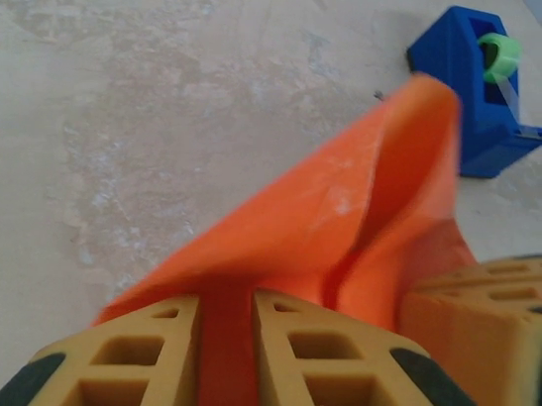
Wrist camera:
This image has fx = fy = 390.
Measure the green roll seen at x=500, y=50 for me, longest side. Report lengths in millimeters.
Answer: 42 millimeters
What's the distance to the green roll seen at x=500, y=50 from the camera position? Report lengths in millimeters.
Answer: 334 millimeters
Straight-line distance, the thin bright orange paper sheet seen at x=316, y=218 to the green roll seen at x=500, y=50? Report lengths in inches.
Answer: 13.9 inches
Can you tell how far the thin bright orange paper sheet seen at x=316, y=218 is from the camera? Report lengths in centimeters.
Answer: 8.5 centimeters
